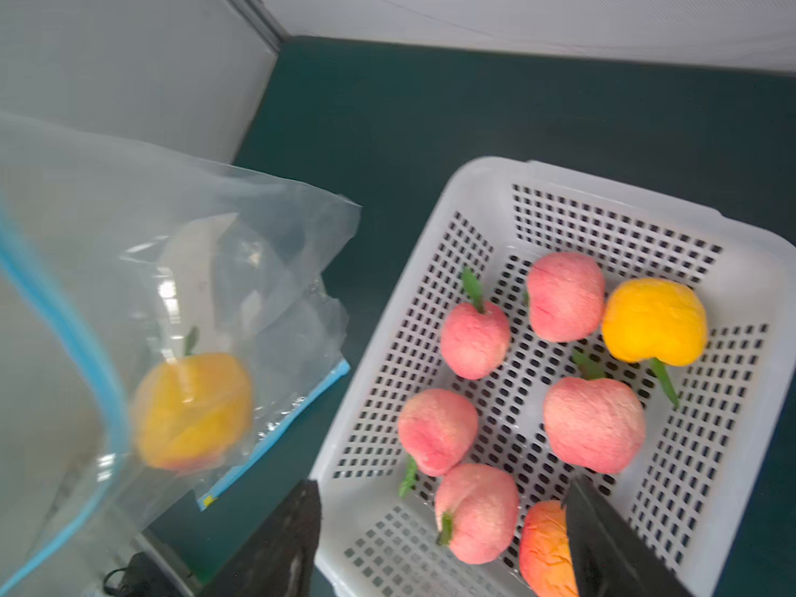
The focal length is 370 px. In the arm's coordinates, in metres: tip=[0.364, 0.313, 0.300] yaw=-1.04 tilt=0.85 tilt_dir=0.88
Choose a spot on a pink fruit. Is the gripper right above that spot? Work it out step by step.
Pink fruit: pixel (566, 281)
Where the gripper would land: (545, 446)
Offset right in the image ≈ 0.035 m
Offset up in the image ≈ 0.123 m
Image right, in the arm's axes = (cos(yaw), sin(yaw)) = (cos(-1.04), sin(-1.04)) = (0.506, -0.862)
Image up, in the arm's axes = (-sin(yaw), cos(yaw)) = (0.862, 0.506)
Move = offset right × image right + offset up × image up = 0.035 × (0.506, -0.862) + 0.123 × (0.862, 0.506) = (0.124, 0.032) m
Target = tip + move = (0.364, 0.313) + (0.124, 0.032) = (0.488, 0.345) m
Length of the move = √(0.124² + 0.032²) = 0.128 m
Lined up (within 0.02 m)? 0.128 ≥ 0.02, so no
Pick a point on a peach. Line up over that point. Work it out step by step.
Peach: pixel (591, 410)
Where the gripper would land: (545, 446)
Offset right in the image ≈ 0.044 m
Offset up in the image ≈ 0.029 m
Image right, in the arm's axes = (cos(yaw), sin(yaw)) = (cos(-1.04), sin(-1.04)) = (0.506, -0.862)
Image up, in the arm's axes = (-sin(yaw), cos(yaw)) = (0.862, 0.506)
Move = offset right × image right + offset up × image up = 0.044 × (0.506, -0.862) + 0.029 × (0.862, 0.506) = (0.047, -0.023) m
Target = tip + move = (0.364, 0.313) + (0.047, -0.023) = (0.411, 0.290) m
Length of the move = √(0.047² + (-0.023)²) = 0.052 m
Lined up already (within 0.02 m)? 0.052 ≥ 0.02, so no
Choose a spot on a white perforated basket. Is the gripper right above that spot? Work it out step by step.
White perforated basket: pixel (512, 211)
Where the gripper would land: (545, 446)
Offset right in the image ≈ -0.007 m
Offset up in the image ≈ 0.198 m
Image right, in the arm's axes = (cos(yaw), sin(yaw)) = (cos(-1.04), sin(-1.04)) = (0.506, -0.862)
Image up, in the arm's axes = (-sin(yaw), cos(yaw)) = (0.862, 0.506)
Move = offset right × image right + offset up × image up = -0.007 × (0.506, -0.862) + 0.198 × (0.862, 0.506) = (0.167, 0.106) m
Target = tip + move = (0.364, 0.313) + (0.167, 0.106) = (0.531, 0.419) m
Length of the move = √(0.167² + 0.106²) = 0.198 m
Lined up (within 0.02 m)? 0.198 ≥ 0.02, so no
